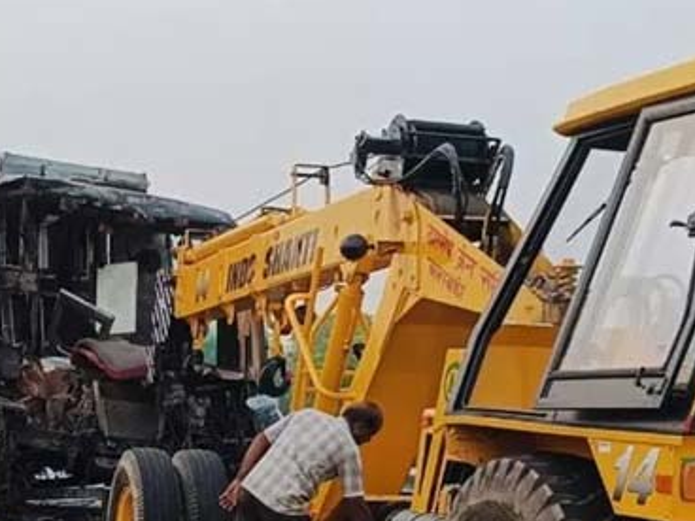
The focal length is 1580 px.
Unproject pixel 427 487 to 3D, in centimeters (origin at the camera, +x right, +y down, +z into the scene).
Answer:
(36, 103, 712)

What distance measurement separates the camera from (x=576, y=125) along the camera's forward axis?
6239mm

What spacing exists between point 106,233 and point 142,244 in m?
0.40

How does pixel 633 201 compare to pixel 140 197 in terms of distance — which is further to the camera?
pixel 140 197

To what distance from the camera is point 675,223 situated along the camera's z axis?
5388 millimetres

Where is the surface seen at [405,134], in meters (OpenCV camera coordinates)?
(0.30, -0.65, 8.32)

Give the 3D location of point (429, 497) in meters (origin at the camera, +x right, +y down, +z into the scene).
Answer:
(0.37, 1.06, 7.08)

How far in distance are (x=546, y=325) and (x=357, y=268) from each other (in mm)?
1950

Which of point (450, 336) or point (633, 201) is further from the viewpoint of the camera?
point (450, 336)

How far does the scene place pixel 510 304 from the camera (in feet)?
21.5

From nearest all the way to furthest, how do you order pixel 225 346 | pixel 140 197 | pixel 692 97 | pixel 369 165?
pixel 692 97 < pixel 369 165 < pixel 225 346 < pixel 140 197

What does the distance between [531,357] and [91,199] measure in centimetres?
984

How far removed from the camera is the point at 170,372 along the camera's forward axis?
12.5m

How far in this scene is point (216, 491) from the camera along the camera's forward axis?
9615 mm

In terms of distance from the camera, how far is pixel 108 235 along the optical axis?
55.8 feet

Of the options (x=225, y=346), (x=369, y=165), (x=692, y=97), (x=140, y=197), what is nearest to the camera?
(x=692, y=97)

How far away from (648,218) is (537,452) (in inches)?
42.3

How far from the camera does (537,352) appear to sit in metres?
6.86

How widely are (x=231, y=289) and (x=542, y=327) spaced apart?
4.18 meters

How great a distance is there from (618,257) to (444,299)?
228 cm

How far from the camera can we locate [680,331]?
509 centimetres

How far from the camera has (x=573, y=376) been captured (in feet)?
18.6

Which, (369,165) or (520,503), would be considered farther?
(369,165)
